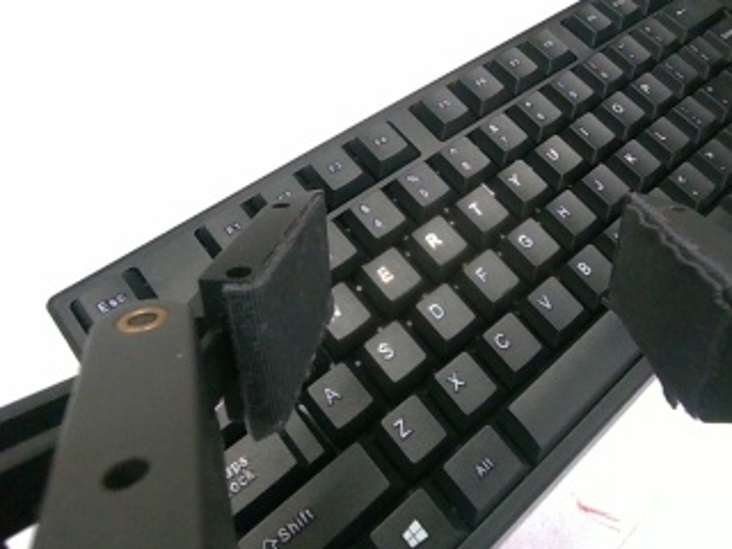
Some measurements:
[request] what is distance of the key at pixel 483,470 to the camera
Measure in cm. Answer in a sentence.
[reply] The z-distance from the camera to the key at pixel 483,470 is 13 centimeters.
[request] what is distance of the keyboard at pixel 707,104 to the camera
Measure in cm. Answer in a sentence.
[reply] The z-distance from the camera to the keyboard at pixel 707,104 is 20 centimeters.
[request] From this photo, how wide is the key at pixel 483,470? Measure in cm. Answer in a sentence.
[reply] The real-world width of the key at pixel 483,470 is close to 2 centimeters.
